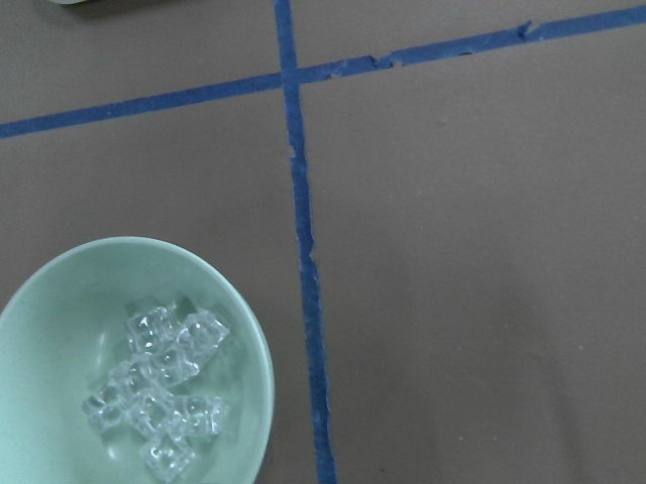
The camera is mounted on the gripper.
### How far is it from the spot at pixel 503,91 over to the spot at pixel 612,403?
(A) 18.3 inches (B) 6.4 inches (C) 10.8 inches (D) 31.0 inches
(B)

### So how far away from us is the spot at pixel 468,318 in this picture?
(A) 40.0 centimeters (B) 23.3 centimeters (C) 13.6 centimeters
(B)

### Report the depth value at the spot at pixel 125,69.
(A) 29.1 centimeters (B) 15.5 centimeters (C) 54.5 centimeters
(A)

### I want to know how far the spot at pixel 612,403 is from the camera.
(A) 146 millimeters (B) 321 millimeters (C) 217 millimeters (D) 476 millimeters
(C)

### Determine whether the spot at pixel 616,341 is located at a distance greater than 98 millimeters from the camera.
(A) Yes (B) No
(A)

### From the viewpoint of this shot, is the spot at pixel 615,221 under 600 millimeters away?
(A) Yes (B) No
(A)

